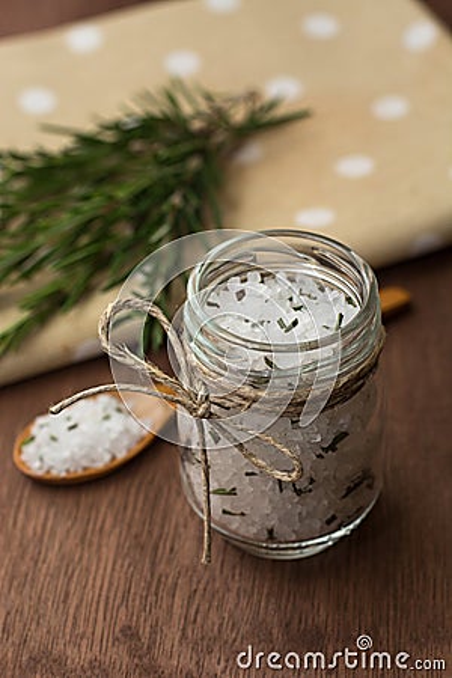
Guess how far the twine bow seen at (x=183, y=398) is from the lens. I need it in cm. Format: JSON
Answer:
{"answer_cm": 50.6}
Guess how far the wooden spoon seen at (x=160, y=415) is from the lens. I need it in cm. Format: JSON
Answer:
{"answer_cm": 57.1}
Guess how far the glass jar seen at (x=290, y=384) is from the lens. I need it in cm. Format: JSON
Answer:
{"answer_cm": 49.9}
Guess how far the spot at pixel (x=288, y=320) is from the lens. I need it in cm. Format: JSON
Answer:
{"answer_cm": 51.5}
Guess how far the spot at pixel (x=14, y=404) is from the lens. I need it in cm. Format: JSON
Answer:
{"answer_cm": 61.7}
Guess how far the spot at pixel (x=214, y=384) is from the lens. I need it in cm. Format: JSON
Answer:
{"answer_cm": 50.9}
